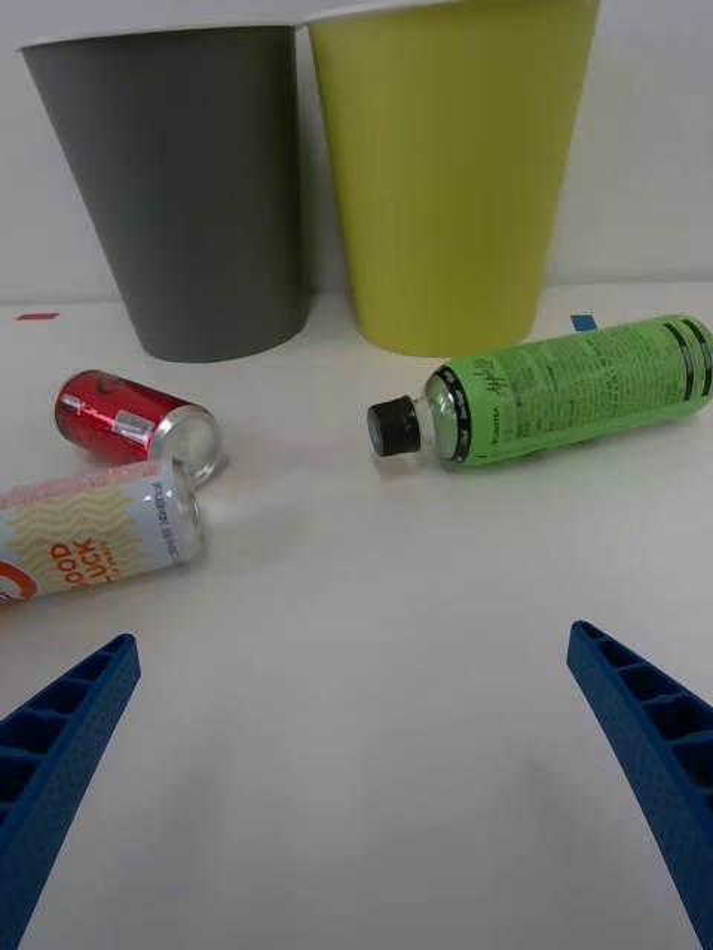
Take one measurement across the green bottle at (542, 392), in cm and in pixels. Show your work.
Real size ≈ 5.9 cm
Edge pixels: (533, 344), (553, 447)
Size in the image = √((553 − 533)² + (447 − 344)²) = 105 px
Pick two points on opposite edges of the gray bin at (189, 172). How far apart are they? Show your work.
Real size ≈ 22.8 cm
Edge pixels: (157, 33), (177, 360)
Size in the image = √((177 − 157)² + (360 − 33)²) = 328 px
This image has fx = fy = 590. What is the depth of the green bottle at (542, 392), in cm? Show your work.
Depth = focal length × real size / size in the image = 590 × 5.9 / 105 = 33.2 cm
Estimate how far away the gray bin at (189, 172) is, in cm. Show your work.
Depth = focal length × real size / size in the image = 590 × 22.8 / 328 = 41.0 cm
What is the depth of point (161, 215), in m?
0.414
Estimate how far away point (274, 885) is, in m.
0.179
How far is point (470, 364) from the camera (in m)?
0.317
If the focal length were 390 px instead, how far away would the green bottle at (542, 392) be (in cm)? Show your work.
Depth = focal length × real size / size in the image = 390 × 5.9 / 105 = 21.9 cm
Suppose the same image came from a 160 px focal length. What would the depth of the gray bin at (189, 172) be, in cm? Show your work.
Depth = focal length × real size / size in the image = 160 × 22.8 / 328 = 11.1 cm
